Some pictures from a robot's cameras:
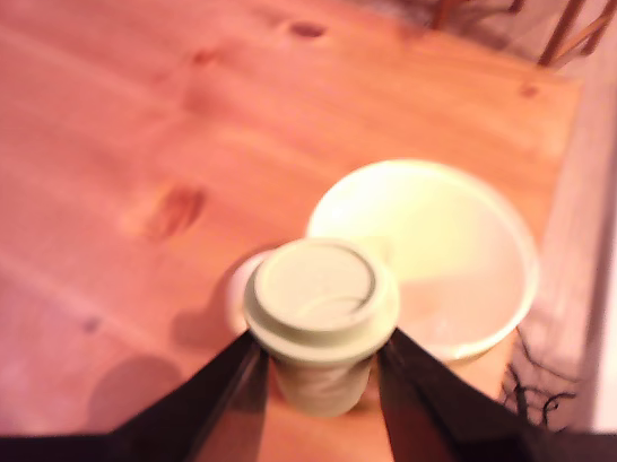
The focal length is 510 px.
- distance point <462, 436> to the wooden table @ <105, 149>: 301 mm.
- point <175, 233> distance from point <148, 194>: 34 mm.
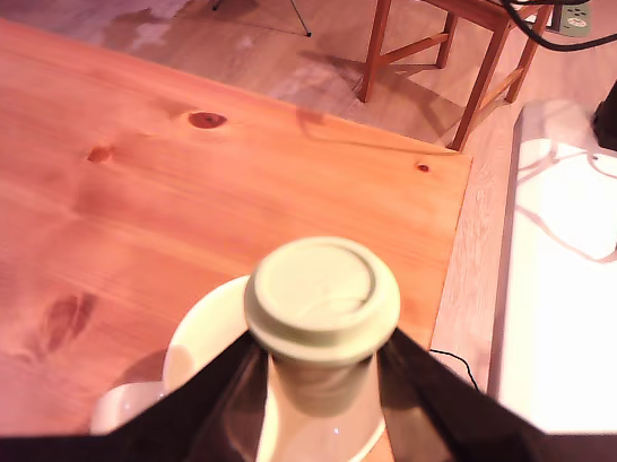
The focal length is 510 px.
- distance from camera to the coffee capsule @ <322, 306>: 111 mm.
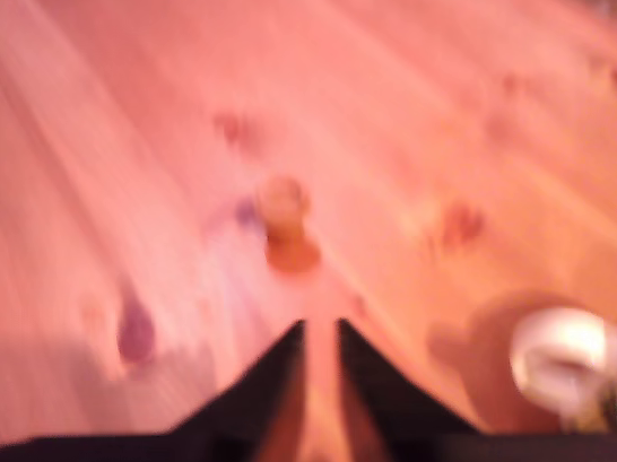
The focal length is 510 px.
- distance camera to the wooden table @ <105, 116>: 340 mm.
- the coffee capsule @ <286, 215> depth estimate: 282 mm.
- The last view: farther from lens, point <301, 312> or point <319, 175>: Point <319, 175>.
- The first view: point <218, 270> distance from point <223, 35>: 223 mm.
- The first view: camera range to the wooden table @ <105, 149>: 322 mm.
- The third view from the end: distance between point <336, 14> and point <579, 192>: 1112 mm.
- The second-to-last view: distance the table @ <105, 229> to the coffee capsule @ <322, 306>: 244 mm.
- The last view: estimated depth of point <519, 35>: 398 mm.
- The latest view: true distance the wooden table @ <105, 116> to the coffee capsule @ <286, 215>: 152 mm.
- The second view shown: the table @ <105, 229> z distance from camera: 317 mm.
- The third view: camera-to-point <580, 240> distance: 292 mm.
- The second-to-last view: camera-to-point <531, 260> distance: 319 mm.
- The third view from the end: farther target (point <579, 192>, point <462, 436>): Point <579, 192>.
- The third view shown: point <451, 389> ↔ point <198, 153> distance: 202 mm.
